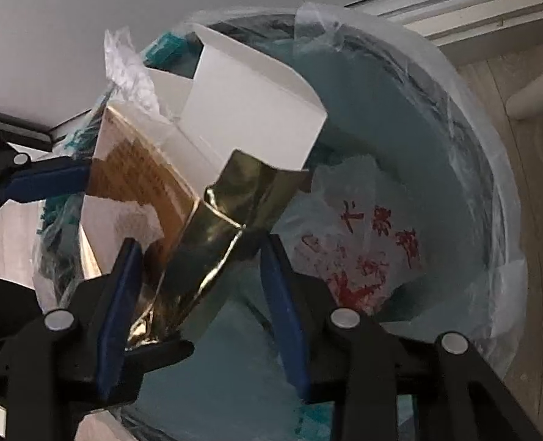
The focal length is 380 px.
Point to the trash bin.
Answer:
(479,146)

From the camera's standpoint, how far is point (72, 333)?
0.07 metres

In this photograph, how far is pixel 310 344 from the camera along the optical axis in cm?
7.8

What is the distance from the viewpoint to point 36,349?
0.206ft

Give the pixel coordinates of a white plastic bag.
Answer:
(357, 244)

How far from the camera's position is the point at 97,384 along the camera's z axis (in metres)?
0.06

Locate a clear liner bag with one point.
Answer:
(503, 244)
